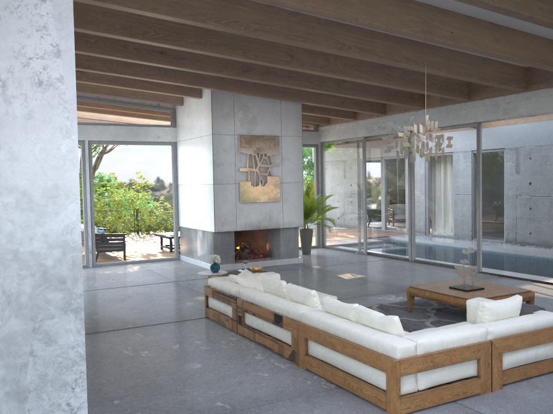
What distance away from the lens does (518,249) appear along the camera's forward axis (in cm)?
1377

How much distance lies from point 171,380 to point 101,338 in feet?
5.88

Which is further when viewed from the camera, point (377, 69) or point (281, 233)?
point (281, 233)

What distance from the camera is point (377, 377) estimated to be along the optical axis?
438 cm

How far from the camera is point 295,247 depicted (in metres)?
12.3

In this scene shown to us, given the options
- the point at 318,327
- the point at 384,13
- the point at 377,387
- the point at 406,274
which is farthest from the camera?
the point at 406,274

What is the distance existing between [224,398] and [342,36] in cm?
501

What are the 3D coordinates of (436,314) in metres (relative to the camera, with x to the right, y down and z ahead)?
(2.02, 1.37, 7.28)

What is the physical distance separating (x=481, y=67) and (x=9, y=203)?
8.21 metres

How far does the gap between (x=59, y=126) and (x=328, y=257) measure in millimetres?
11233

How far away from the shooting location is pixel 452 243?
36.6 ft

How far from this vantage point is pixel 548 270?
1100cm

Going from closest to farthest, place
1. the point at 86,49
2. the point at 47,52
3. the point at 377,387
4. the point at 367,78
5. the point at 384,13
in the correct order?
the point at 47,52
the point at 377,387
the point at 384,13
the point at 86,49
the point at 367,78

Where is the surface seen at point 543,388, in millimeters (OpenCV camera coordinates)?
(2182, 1483, 4706)

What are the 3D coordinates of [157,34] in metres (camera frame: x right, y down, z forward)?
(-1.57, -2.28, 7.63)

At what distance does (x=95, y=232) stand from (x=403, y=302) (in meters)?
7.09

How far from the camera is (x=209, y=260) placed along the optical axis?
459 inches

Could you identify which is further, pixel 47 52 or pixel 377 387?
pixel 377 387

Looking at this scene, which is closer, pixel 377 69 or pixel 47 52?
pixel 47 52

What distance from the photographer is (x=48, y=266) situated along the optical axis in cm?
217

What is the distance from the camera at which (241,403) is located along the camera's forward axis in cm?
451

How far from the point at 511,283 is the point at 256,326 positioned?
5155 millimetres

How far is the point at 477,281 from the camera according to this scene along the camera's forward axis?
767 centimetres
